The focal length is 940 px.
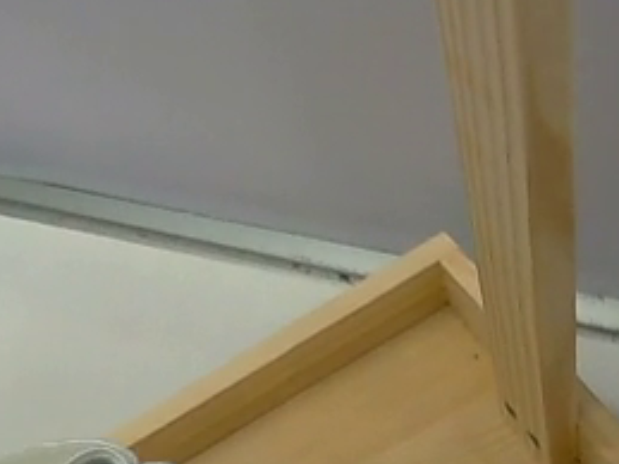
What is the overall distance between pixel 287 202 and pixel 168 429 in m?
0.193

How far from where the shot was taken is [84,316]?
2.195 feet

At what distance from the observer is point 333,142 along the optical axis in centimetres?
59.4

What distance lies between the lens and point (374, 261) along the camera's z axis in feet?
2.129

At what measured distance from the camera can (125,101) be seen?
25.16 inches

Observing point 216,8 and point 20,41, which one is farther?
point 20,41

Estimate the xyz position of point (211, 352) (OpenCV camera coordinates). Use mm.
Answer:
(-65, 80, 626)

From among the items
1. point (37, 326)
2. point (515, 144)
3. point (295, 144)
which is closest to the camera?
point (515, 144)

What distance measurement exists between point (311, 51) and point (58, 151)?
28.2 cm

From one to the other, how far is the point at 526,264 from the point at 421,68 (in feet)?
0.581

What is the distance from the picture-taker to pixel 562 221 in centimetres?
34.9

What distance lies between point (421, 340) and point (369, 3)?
207 mm

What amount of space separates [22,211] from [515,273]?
1.608 feet

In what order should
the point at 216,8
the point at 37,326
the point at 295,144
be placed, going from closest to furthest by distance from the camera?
the point at 216,8 → the point at 295,144 → the point at 37,326

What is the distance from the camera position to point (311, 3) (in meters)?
0.504

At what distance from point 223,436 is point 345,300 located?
11.2 cm

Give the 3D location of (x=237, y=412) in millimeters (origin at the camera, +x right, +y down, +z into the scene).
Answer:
(-43, 110, 569)

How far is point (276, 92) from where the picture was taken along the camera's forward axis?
0.573 meters

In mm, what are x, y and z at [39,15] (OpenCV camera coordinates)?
(-171, -137, 596)

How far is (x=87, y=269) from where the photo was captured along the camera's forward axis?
2.284 ft

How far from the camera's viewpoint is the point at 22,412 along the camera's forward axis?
2.064 ft

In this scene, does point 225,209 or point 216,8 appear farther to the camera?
point 225,209
